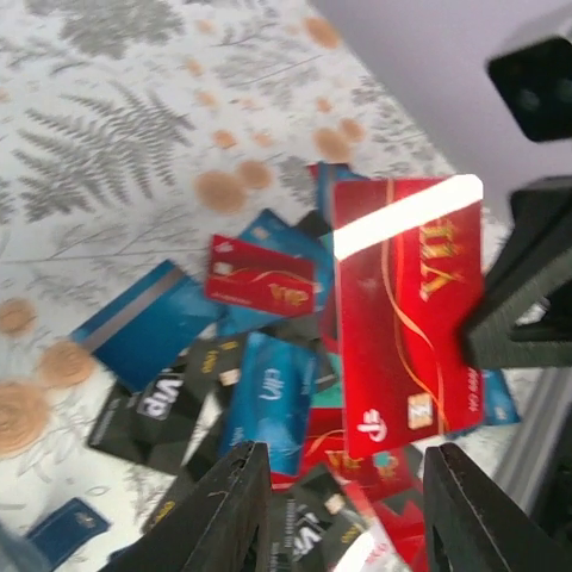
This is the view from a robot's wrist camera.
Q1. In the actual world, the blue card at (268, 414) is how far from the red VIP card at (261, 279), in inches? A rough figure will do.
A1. 4 inches.

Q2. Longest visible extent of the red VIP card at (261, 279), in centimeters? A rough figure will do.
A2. 8 centimeters.

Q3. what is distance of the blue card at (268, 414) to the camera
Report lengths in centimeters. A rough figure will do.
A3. 34 centimeters.

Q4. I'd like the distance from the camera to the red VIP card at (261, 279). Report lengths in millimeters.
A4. 381 millimeters.

